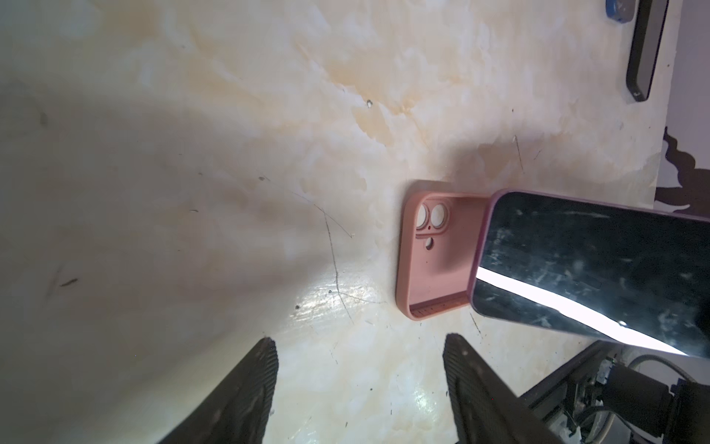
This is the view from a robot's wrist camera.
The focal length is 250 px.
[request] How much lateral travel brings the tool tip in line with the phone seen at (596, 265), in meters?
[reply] It comes to 0.129 m to the right.
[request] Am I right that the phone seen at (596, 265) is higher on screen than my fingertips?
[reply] Yes.
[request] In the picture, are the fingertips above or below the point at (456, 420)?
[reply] The fingertips appear above the point at (456, 420) in the picture.
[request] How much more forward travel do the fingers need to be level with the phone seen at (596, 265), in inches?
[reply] Looks like 1.7 in.
